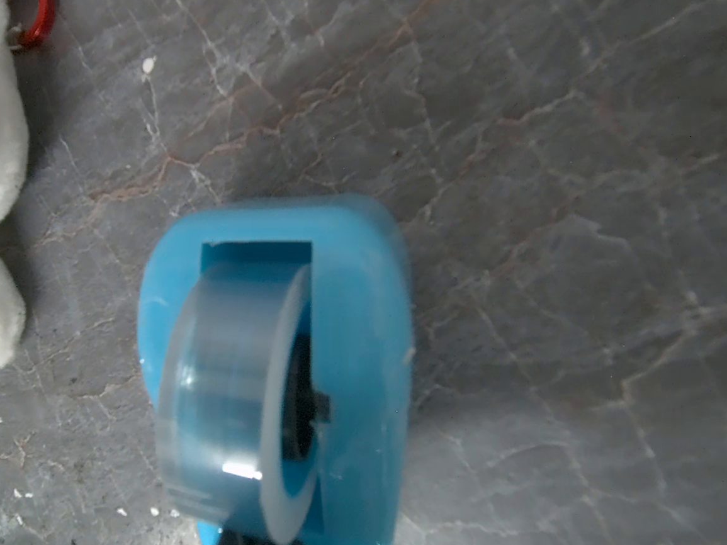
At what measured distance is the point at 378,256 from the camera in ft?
0.254

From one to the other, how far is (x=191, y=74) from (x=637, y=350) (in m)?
0.129

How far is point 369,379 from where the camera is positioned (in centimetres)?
7.8

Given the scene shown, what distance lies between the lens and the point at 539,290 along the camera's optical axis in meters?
0.113

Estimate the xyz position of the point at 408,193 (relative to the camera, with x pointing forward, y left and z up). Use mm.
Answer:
(113, -10, 18)

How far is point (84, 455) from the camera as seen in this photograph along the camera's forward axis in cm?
12.8

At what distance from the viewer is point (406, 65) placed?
111mm

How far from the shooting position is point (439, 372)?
0.116 meters

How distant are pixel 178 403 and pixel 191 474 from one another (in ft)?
0.039

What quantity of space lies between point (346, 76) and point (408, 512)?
110 mm

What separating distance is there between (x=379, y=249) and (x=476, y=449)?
0.066 metres

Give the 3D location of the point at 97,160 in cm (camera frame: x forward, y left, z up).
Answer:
(11.9, 8.3, 3.3)

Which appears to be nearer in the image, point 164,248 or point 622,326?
point 164,248

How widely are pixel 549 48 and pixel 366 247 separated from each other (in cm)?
6.6

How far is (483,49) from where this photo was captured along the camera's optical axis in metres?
0.110

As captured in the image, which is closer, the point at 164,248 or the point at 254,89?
the point at 164,248

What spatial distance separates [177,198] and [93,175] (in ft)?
0.101

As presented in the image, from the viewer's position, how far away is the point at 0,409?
129 mm

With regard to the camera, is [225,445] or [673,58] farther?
[673,58]

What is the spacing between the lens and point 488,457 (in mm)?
117

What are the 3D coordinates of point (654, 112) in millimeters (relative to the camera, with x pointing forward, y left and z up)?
(109, -59, 31)
